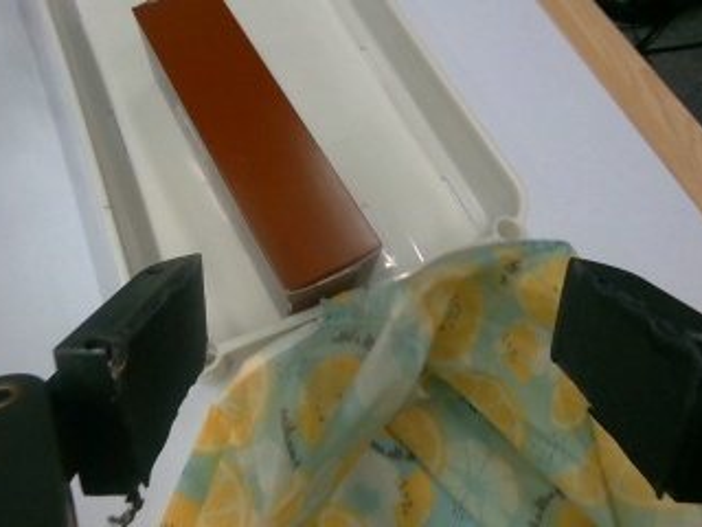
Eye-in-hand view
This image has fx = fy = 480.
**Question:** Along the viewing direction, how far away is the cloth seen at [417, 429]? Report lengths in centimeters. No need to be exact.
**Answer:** 23 cm, roughly.

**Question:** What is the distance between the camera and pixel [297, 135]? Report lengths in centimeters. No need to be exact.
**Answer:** The depth is 23 cm.

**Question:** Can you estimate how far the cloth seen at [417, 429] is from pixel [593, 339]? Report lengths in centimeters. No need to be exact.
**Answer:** It comes to 16 cm.

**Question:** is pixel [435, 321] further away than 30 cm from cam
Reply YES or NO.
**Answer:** NO

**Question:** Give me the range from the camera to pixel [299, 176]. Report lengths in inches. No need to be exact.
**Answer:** Somewhere near 9 in.

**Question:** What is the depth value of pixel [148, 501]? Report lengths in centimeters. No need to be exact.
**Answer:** 21 cm, roughly.

